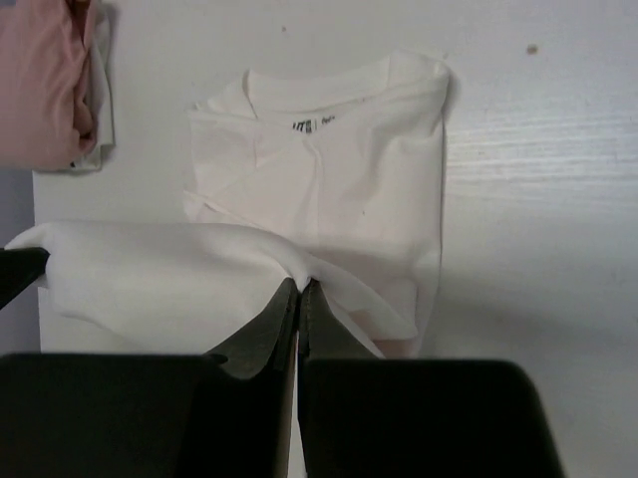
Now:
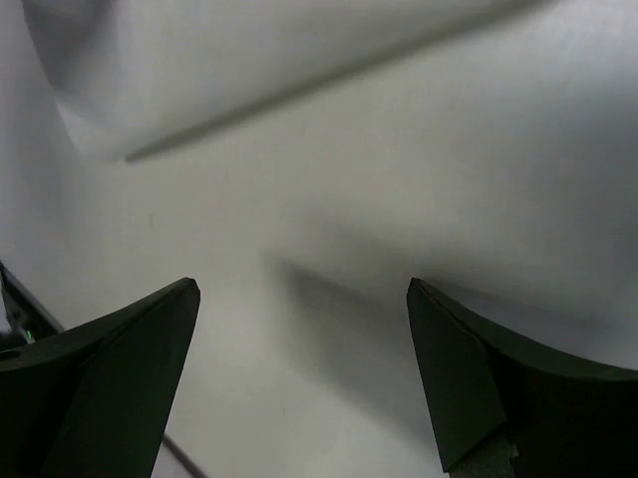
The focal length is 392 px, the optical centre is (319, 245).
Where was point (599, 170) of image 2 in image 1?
[444, 280]
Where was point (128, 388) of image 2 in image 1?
on the gripper
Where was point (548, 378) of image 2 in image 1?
on the gripper
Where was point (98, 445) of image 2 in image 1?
on the gripper
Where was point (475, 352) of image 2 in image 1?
on the gripper
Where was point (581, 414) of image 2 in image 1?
on the gripper
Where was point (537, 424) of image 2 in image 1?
on the gripper
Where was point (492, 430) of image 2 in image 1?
on the gripper
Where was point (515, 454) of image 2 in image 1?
on the gripper
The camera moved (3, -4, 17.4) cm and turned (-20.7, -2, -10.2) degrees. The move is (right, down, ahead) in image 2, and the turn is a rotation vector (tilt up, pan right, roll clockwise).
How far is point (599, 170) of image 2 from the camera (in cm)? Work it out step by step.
Match in image 1: (444, 280)
Lens distortion: small
Without the rotation = (444, 280) rotated by (20.7, 2, 10.2) degrees = (467, 160)
Parallax in x = 467 - 599 = -132 px
Pixels from centre = 467 - 319 = 148 px
Depth = (focal length * move right - pixels from centre * move ahead) / parallax = (392 * 3 - 148 * 17.4) / (-132) = (1176 - 2575.2) / (-132) = -1399.2 / (-132) = 10.6 cm
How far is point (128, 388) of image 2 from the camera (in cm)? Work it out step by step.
Match in image 1: it moves with the camera, so can't triangulate
Depth by eye ≈ 9.5 cm
